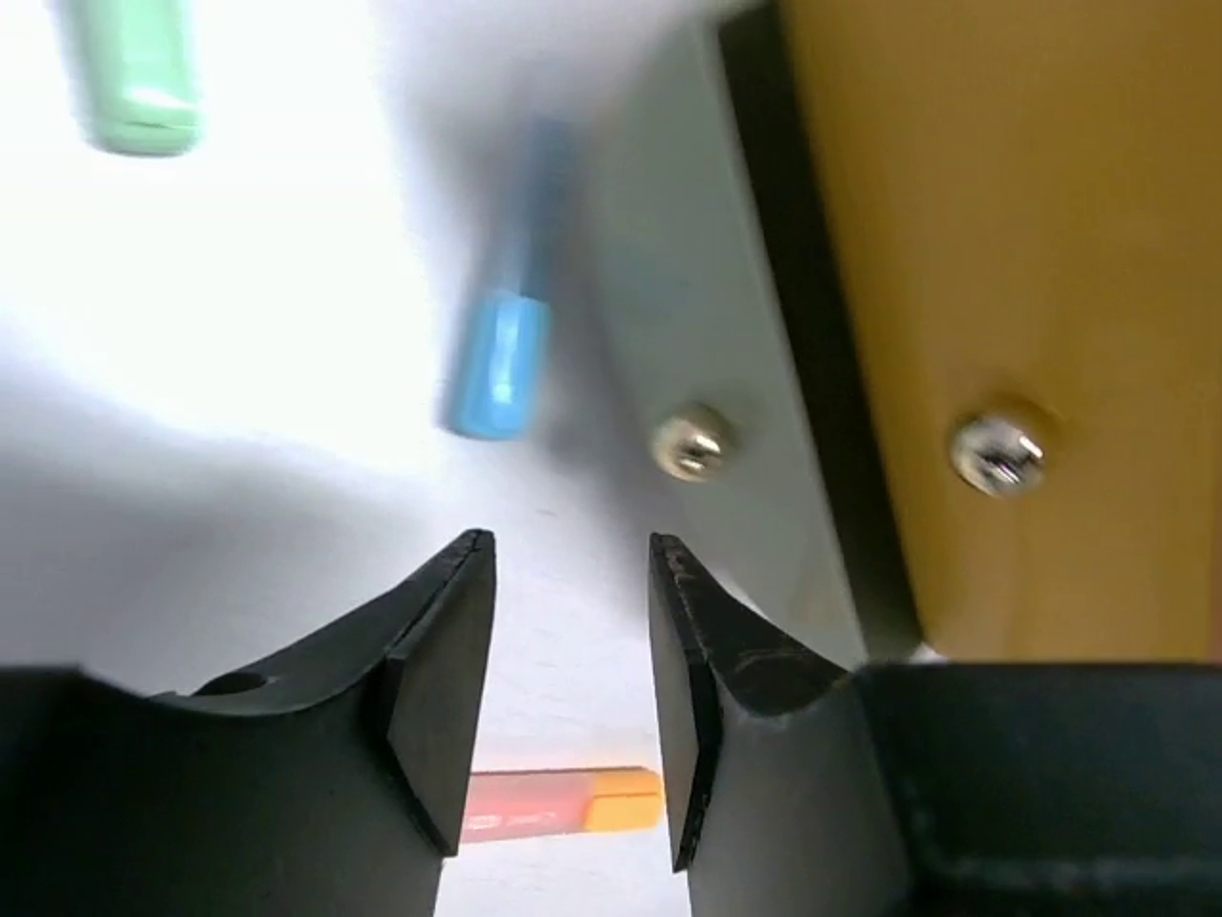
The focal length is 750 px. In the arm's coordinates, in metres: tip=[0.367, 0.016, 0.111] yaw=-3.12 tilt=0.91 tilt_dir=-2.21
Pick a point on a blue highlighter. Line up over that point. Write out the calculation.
Blue highlighter: at (499, 373)
Spot straight below the gripper: (375, 464)
Offset right in the picture ≈ 0.035 m
Offset up in the picture ≈ 0.026 m
Picture right, in the arm's axes = (cos(yaw), sin(yaw)) = (cos(-3.12), sin(-3.12)) = (-1.000, -0.022)
Picture up, in the arm's axes = (-sin(yaw), cos(yaw)) = (0.022, -1.000)
Move = offset right × picture right + offset up × picture up = 0.035 × (-1.000, -0.022) + 0.026 × (0.022, -1.000) = (-0.034, -0.027) m
New position = tip + move = (0.367, 0.016) + (-0.034, -0.027) = (0.333, -0.011) m
Length of the move = √((-0.034)² + (-0.027)²) = 0.043 m
Lined up before moving (within 0.02 m)? 0.043 ≥ 0.02, so no
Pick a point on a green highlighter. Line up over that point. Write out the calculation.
Green highlighter: at (134, 42)
Spot straight below the gripper: (375, 464)
Offset right in the picture ≈ -0.055 m
Offset up in the picture ≈ 0.103 m
Picture right, in the arm's axes = (cos(yaw), sin(yaw)) = (cos(-3.12), sin(-3.12)) = (-1.000, -0.022)
Picture up, in the arm's axes = (-sin(yaw), cos(yaw)) = (0.022, -1.000)
Move = offset right × picture right + offset up × picture up = -0.055 × (-1.000, -0.022) + 0.103 × (0.022, -1.000) = (0.057, -0.102) m
New position = tip + move = (0.367, 0.016) + (0.057, -0.102) = (0.424, -0.086) m
Length of the move = √(0.057² + (-0.102)²) = 0.117 m
Lined up before moving (within 0.02 m)? 0.117 ≥ 0.02, so no
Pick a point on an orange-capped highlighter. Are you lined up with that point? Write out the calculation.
Orange-capped highlighter: at (524, 803)
Spot straight below the gripper: (375, 464)
Offset right in the picture ≈ 0.045 m
Offset up in the picture ≈ -0.134 m
Picture right, in the arm's axes = (cos(yaw), sin(yaw)) = (cos(-3.12), sin(-3.12)) = (-1.000, -0.022)
Picture up, in the arm's axes = (-sin(yaw), cos(yaw)) = (0.022, -1.000)
Move = offset right × picture right + offset up × picture up = 0.045 × (-1.000, -0.022) + (-0.134) × (0.022, -1.000) = (-0.048, 0.133) m
New position = tip + move = (0.367, 0.016) + (-0.048, 0.133) = (0.319, 0.149) m
Length of the move = √((-0.048)² + 0.133²) = 0.141 m
Lined up (within 0.02 m)? 0.141 ≥ 0.02, so no
